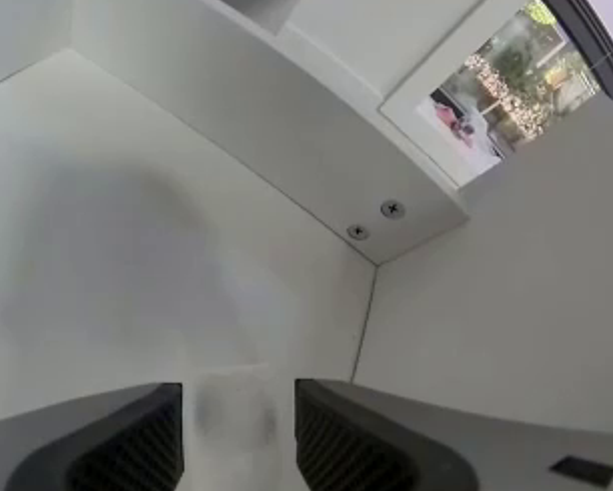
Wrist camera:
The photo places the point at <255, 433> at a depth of 12.9 centimeters.
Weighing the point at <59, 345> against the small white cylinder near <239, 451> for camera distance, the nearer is the point at <59, 345>.
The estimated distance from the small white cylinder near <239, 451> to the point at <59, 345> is 9.2 centimeters.
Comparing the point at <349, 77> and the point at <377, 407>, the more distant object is the point at <349, 77>.
